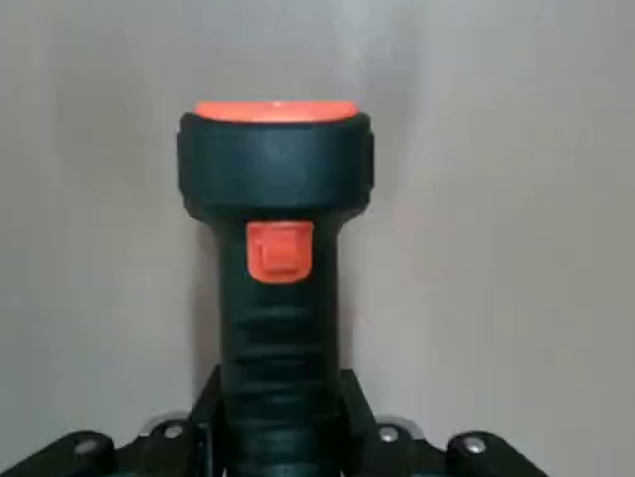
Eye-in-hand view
What's the camera's distance to the spot at (378, 269), in metres?
Answer:
0.207 m
I want to know how far the scanner at (276, 303) is from the camera. Answer in metres.
Answer:
0.119 m
What is the distance between the camera and the spot at (439, 442), in metres?
Answer:
0.228 m
What depth does the camera see the spot at (526, 108) at, in metres?
Answer:
0.197 m
Between the spot at (301, 403) and the spot at (605, 422), which is nearer the lens?
Answer:
the spot at (301, 403)
Work out how far the spot at (180, 225) is from the camera's viewpoint. Answer in metres.
Answer:
0.196 m
Report the depth value at the spot at (580, 458). Answer in metres.
Answer:
0.237 m
